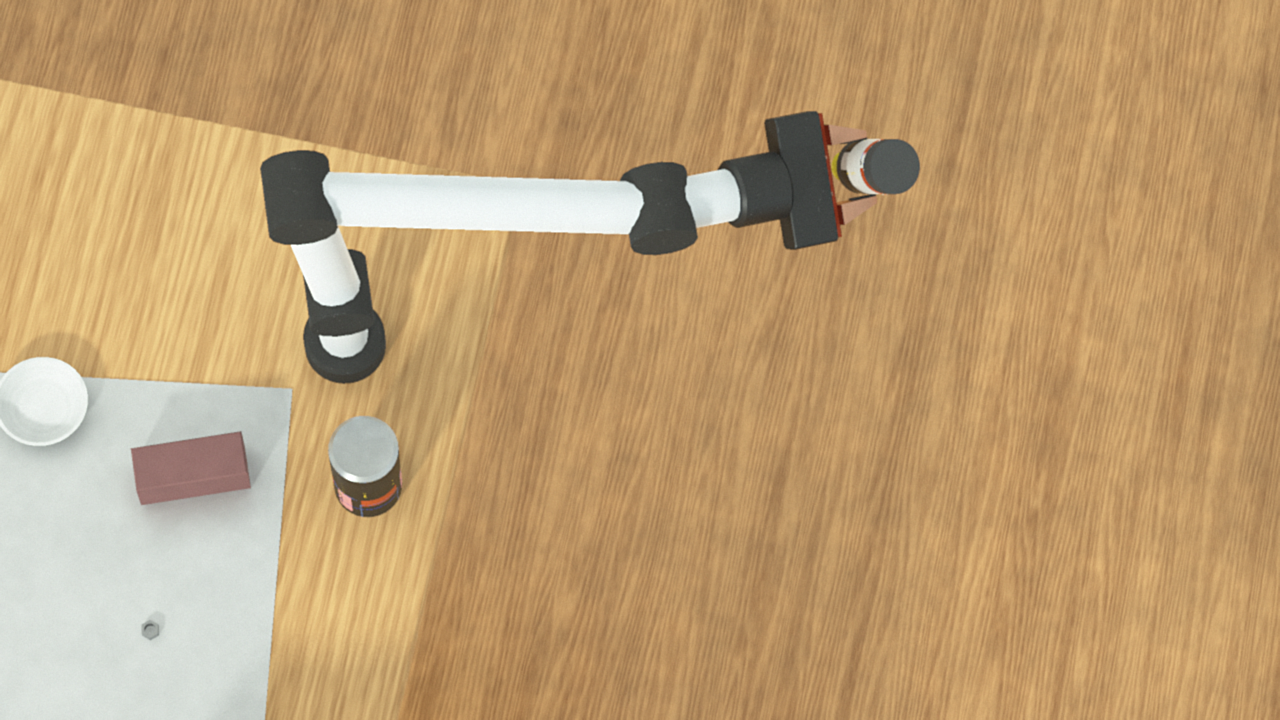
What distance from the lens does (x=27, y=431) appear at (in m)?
3.746

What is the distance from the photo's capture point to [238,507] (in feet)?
12.244

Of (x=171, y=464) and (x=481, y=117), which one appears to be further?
(x=481, y=117)

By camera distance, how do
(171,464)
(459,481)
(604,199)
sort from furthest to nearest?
(459,481), (171,464), (604,199)

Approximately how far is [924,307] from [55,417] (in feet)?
4.534

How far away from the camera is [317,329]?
3.635 meters

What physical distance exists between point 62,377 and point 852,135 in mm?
824

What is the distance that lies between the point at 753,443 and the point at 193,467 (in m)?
1.167

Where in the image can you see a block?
[190, 468]

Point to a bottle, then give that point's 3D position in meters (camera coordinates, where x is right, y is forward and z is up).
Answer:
(877, 166), at (0.215, 3.491, 0.175)

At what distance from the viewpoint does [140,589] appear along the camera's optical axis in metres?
3.703

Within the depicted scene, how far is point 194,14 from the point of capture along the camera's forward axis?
4.879 m

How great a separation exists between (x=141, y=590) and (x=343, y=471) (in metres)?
0.245

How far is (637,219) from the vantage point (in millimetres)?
3441

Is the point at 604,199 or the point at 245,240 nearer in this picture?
the point at 604,199

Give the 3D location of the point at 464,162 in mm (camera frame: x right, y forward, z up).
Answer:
(-220, 4823, 247)

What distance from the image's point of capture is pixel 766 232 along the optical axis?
4.803 metres

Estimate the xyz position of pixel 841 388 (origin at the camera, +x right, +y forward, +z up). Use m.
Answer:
(0.248, 4.738, -0.035)

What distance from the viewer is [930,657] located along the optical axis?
462.9 centimetres
